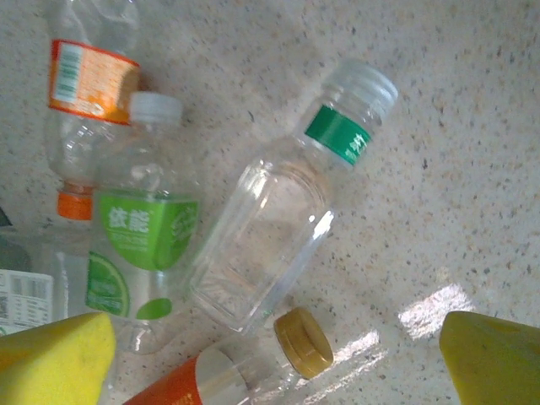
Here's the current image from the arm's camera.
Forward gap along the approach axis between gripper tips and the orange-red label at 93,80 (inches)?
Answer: 5.5
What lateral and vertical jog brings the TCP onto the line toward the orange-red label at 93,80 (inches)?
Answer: 4.3 to the left, 2.1 up
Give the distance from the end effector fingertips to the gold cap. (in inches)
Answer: 4.2
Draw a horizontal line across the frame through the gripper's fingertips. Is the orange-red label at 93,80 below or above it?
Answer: above
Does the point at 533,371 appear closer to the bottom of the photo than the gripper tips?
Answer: yes
